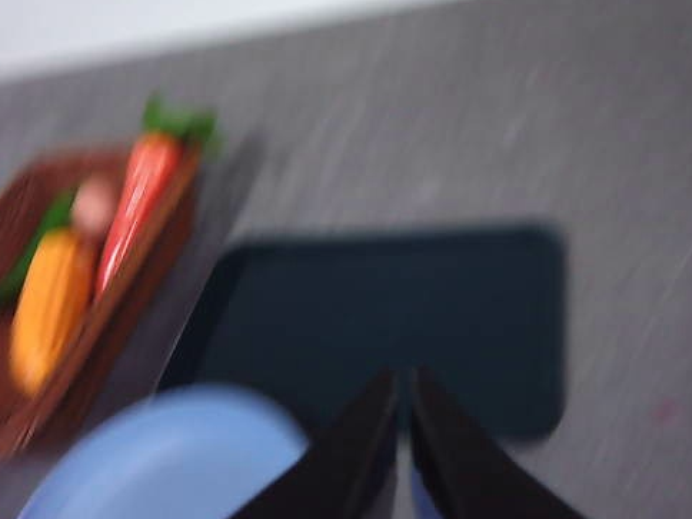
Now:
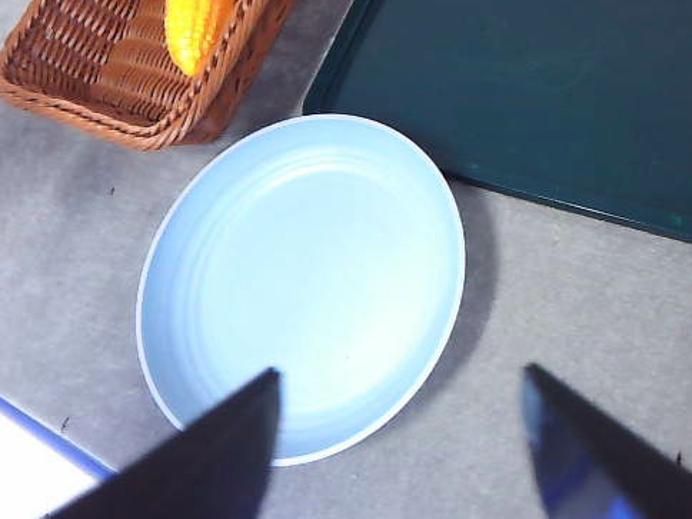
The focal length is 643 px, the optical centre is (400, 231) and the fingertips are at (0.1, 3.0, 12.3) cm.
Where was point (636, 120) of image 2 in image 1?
[454, 353]
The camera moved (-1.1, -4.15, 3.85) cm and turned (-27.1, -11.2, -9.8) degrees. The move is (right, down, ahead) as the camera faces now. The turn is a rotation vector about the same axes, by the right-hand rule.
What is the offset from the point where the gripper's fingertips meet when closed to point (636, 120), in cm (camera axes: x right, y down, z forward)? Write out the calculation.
Match in image 1: (454, 353)
Lens distortion: small
Without the rotation = (454, 353) rotated by (27.1, 11.2, 9.8) degrees = (593, 61)
Disparity in y = 61 - 120 = -59 px
Pixels from centre = 61 - 231 = -170 px
Depth = (focal length * move down - pixels from centre * move ahead) / disparity = (643 * (-4.15) - (-170) * 3.85) / (-59) = (-2668.45 - (-654.5)) / (-59) = -2013.95 / (-59) = 34.1 cm
Right of the camera = (x - centre x) * depth / focal length = (636 - 400) * 34.1 / 643 = 12.5 cm
Down from the camera = (y - centre y) * depth / focal length = (120 - 231) * 34.1 / 643 = -5.9 cm
Offset = (right, down, depth) - fingertips = (12.5, -5.9, 34.1) - (0.1, 3.0, 12.3) = (12.4, -8.9, 21.8) cm
Between the fingers? no
